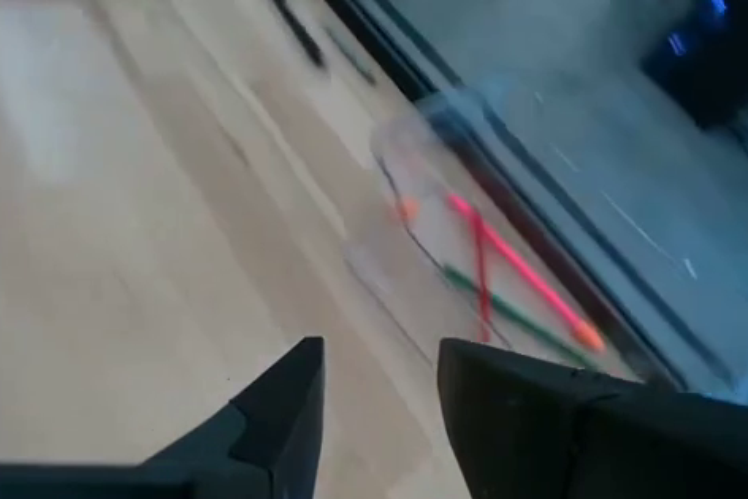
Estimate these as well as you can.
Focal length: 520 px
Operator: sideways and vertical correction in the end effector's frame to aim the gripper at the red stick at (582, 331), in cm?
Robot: 18.9cm right; 12.8cm down
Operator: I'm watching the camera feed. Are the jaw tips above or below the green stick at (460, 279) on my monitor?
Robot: below
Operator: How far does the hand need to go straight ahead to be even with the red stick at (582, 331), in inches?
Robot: 11.1in
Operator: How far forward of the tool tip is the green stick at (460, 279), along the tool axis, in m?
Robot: 0.293m
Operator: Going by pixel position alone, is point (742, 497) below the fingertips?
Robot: yes
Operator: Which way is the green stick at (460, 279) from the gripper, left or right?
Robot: right
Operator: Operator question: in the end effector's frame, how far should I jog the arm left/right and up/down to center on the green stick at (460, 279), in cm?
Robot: 9.0cm right; 8.8cm down
